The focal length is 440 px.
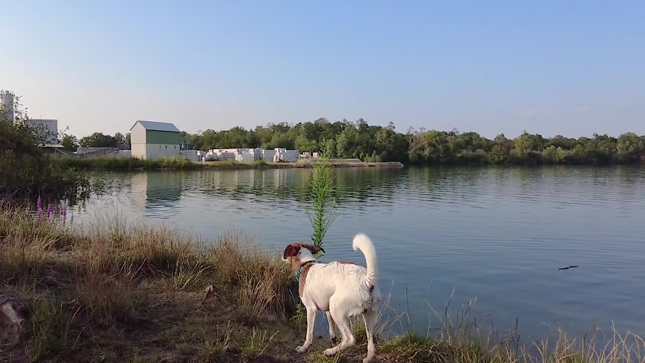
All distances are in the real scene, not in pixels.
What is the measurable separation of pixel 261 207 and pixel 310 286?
1996cm

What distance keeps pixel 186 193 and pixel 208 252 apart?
1019 inches

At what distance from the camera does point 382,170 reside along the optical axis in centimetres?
7938

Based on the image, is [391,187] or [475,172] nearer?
[391,187]

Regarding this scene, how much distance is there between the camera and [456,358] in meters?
4.67

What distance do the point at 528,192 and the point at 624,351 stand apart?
3011 cm

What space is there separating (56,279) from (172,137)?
75.6 metres

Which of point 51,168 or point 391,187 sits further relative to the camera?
point 391,187

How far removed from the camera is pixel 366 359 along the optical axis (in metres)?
4.56

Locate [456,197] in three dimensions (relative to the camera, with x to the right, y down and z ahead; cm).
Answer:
(934, 111, 3075)

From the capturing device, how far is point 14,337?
4.07 meters

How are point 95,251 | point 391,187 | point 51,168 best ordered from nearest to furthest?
point 95,251 < point 51,168 < point 391,187

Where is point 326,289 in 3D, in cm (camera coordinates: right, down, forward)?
(4, 114, 463)

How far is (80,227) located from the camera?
9.77m

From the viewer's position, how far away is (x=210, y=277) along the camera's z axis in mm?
7078

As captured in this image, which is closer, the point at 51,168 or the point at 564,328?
the point at 564,328

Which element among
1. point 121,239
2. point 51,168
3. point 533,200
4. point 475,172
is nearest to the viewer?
point 121,239

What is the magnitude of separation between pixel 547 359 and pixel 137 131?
7564cm

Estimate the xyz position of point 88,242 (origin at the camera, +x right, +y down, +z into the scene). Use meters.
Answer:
(-4.24, 1.11, 8.00)

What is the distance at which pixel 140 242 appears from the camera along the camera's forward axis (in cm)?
752

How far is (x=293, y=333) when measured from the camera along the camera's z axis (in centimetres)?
549

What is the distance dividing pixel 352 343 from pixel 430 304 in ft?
15.3

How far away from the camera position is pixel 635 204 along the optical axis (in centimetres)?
2661
